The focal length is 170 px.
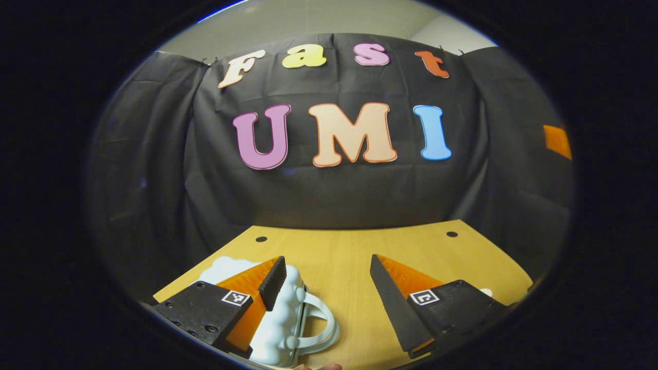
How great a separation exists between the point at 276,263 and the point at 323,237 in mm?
544

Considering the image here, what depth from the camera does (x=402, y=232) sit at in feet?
2.038

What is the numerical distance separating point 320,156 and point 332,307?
586 millimetres

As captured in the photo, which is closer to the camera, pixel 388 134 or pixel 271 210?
pixel 388 134

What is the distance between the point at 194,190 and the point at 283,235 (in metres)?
0.631

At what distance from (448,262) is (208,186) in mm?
1167

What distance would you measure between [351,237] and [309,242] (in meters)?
0.169

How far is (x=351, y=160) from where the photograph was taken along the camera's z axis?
64.5 centimetres

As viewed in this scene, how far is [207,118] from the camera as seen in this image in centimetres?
65.2

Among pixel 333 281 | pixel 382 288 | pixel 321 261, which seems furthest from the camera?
pixel 321 261

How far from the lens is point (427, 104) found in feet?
1.794

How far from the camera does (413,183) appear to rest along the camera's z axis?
2.098ft

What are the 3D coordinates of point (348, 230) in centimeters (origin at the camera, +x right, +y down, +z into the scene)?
(9.2, 21.3, 70.8)

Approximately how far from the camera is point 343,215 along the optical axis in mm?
717

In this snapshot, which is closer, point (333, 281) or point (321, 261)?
point (333, 281)

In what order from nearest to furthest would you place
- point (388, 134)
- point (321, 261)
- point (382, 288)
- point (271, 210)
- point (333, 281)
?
point (382, 288), point (333, 281), point (321, 261), point (388, 134), point (271, 210)

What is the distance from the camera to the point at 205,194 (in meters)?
0.756

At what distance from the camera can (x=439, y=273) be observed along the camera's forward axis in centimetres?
33.2

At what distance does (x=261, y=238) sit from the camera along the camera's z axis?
64.5 centimetres

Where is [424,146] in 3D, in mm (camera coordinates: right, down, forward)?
(410, -202, 595)

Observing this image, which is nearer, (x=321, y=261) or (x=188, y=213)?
(x=321, y=261)

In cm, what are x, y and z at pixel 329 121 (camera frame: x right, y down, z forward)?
(0.6, -30.4, 60.9)

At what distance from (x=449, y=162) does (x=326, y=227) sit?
2.202ft
